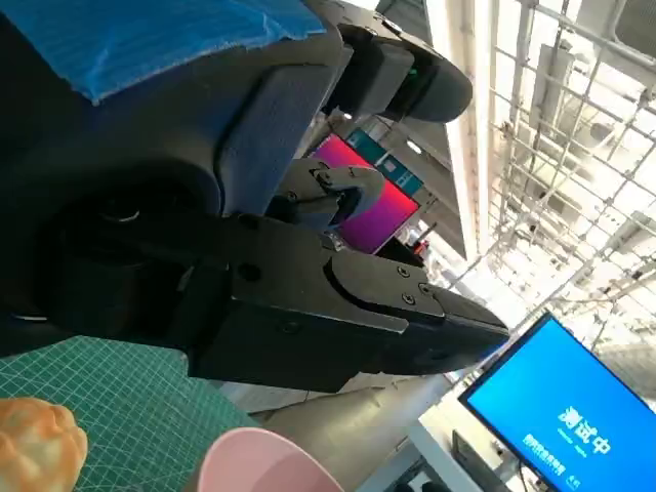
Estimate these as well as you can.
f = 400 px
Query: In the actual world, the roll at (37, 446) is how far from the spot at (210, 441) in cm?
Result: 21.5
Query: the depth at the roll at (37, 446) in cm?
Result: 21.9
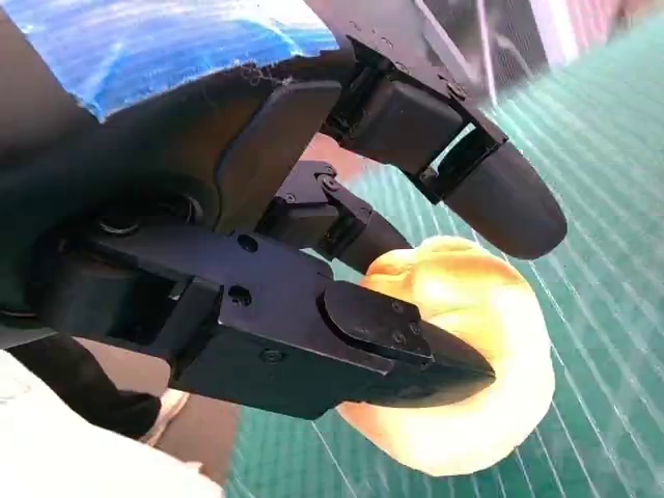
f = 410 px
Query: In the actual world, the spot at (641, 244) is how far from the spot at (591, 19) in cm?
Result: 125.3
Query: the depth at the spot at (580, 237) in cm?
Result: 20.0
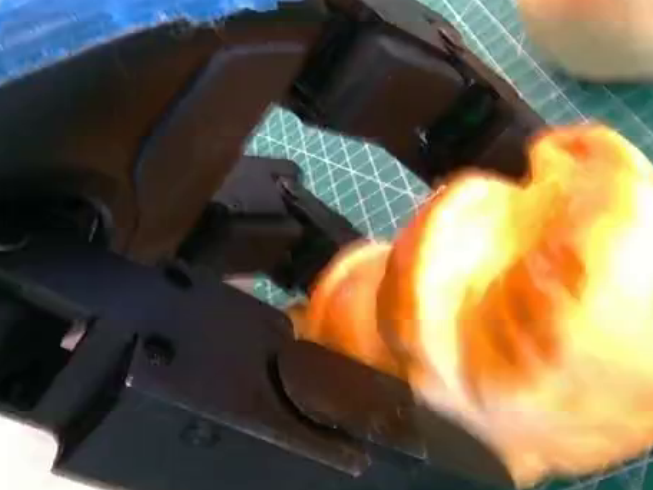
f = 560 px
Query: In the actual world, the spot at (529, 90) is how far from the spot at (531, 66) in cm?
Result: 1.1
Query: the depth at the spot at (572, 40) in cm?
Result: 17.4
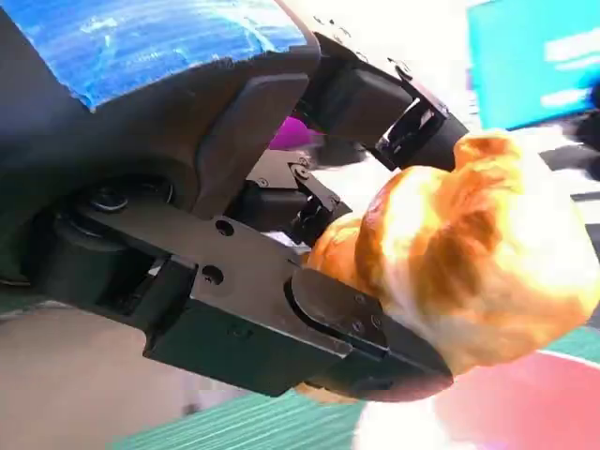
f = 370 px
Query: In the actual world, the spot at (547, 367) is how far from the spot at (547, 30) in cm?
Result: 92.3
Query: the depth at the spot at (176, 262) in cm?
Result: 6.2
